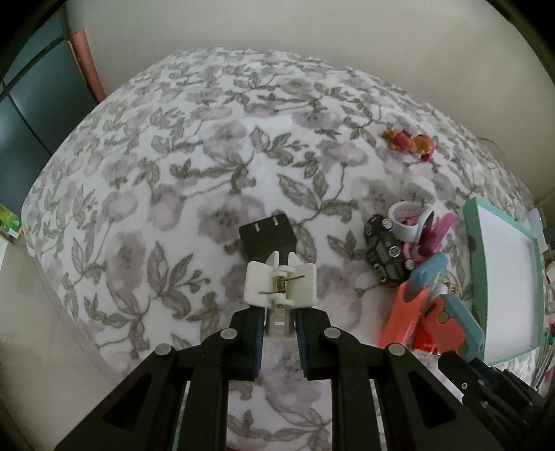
**Question:** Give the depth of the point at column 316, row 84 relative to the camera. In millimetres, please. Leave out the unit.
**Answer:** 325

**Question:** Give me the range from the camera to the point at column 268, row 366. In millimetres, please. Leave out the unit.
**Answer:** 160

**Question:** What's the camera's distance to the point at column 229, row 368 in millimetres? Leave out the unit.
**Answer:** 64

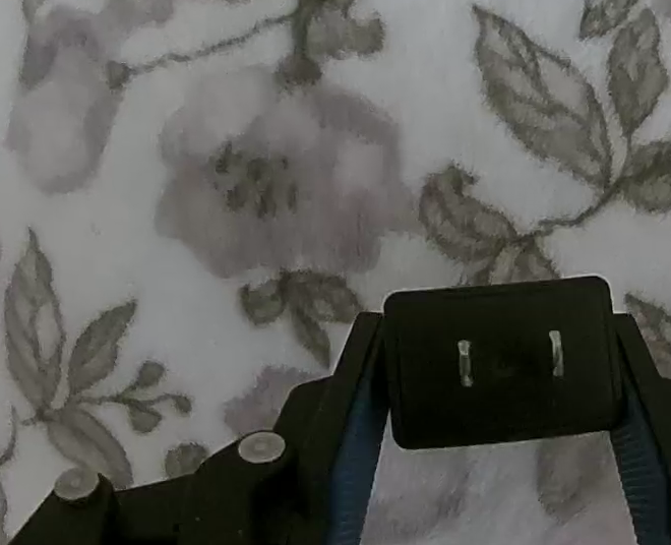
**Question:** Give the depth of the point at column 150, row 204 relative to the camera. In millimetres, please. Leave out the unit.
**Answer:** 175

**Question:** Give me the range from the camera to the point at column 391, row 238. In millimetres, please. Leave out the unit.
**Answer:** 161

**Question:** What's the camera's distance to the point at column 128, row 537 in millimetres? Leave out the unit.
**Answer:** 77

